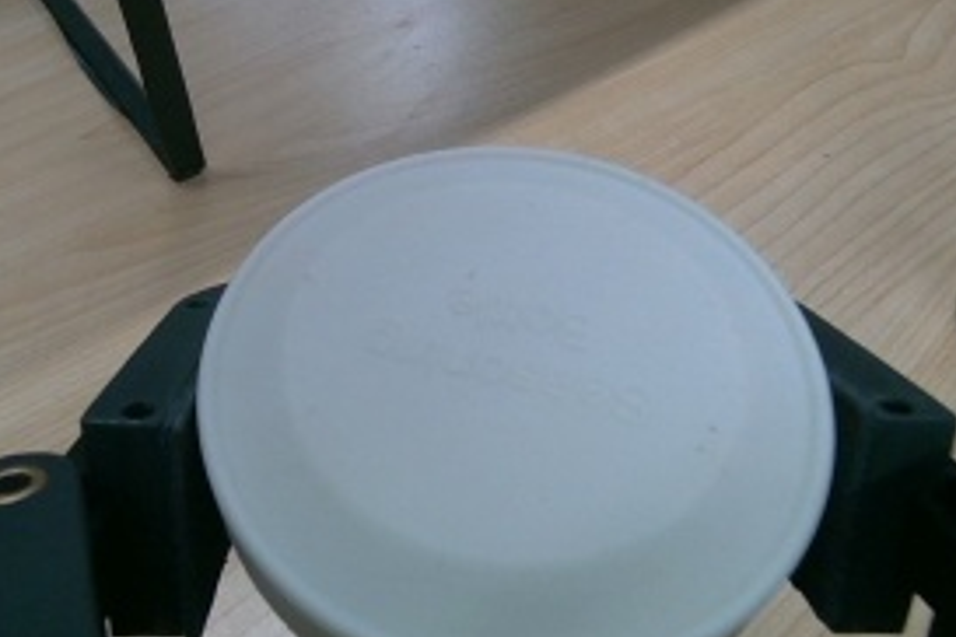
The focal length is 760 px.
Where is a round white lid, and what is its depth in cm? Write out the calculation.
Position in the image: (516, 407)
Opposite edges: (201, 421), (831, 421)
Size in pixels = 831 - 201 = 630 px
True size ~ 6.4 cm
Distance from the camera = focal length * true size / size in pixels = 760 * 6.4 / 630 = 7.7 cm
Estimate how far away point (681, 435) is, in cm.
7.5
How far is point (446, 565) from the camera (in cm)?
7.0
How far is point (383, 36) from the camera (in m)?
0.463
